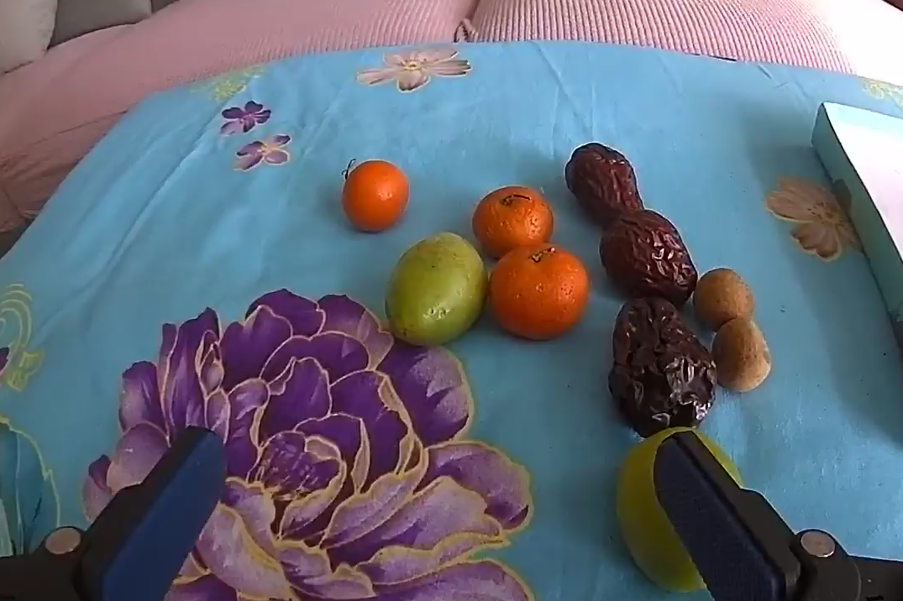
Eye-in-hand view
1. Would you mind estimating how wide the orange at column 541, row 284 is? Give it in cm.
Approximately 3.8 centimeters.
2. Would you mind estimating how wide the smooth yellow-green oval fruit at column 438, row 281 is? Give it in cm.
Approximately 3.8 centimeters.
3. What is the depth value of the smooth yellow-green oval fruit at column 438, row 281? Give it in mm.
It's 192 millimeters away.
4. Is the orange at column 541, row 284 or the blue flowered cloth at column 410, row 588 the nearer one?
Looks like the blue flowered cloth.
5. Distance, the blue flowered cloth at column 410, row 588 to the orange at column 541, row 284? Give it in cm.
Somewhere around 11.5 centimeters.
